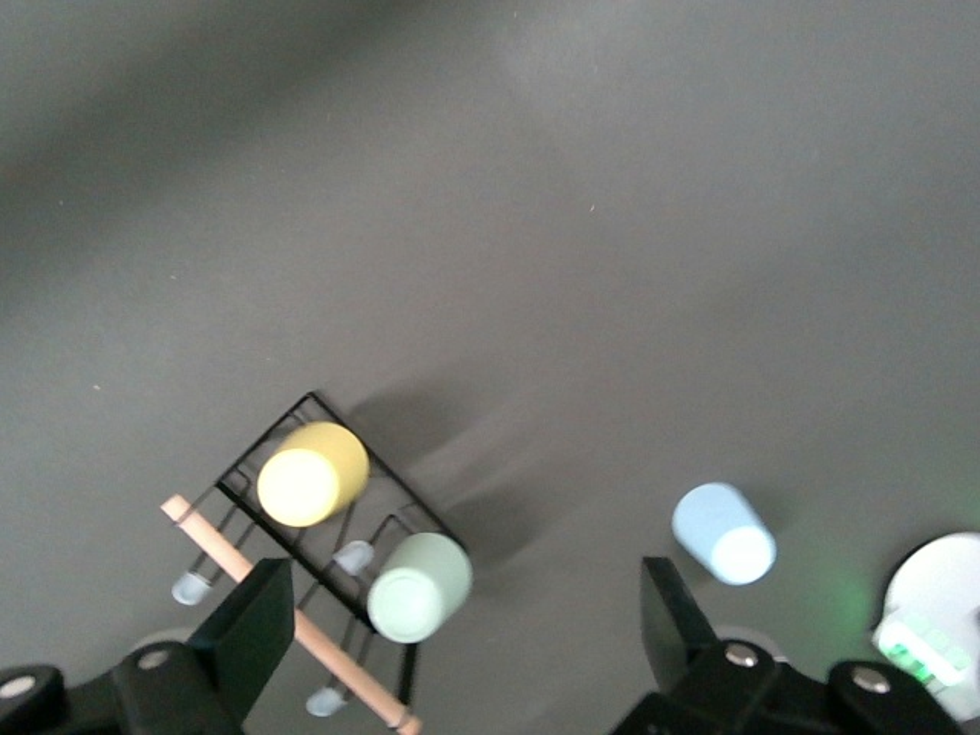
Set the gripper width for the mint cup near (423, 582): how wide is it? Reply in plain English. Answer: Best guess: 6.3 centimeters.
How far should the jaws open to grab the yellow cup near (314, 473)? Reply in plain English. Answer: Maybe 6.5 centimeters.
